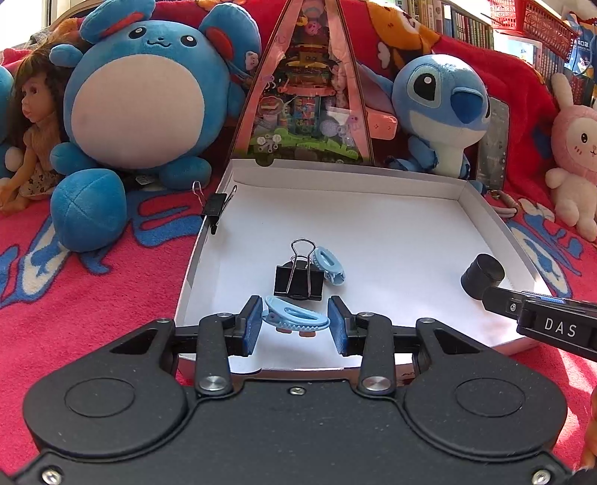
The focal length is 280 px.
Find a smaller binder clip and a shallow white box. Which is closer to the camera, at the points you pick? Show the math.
Smaller binder clip: at (299, 280), depth ≈ 18.8 cm
Shallow white box: at (405, 234), depth ≈ 26.6 cm
Comparison: 18.8 < 26.6
Closer to the camera: smaller binder clip
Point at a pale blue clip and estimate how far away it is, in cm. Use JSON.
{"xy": [322, 258], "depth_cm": 21.8}
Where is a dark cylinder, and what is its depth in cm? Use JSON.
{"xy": [484, 273], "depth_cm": 19.5}
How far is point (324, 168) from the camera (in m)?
0.304
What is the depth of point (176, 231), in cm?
24.2
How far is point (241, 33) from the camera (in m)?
0.241
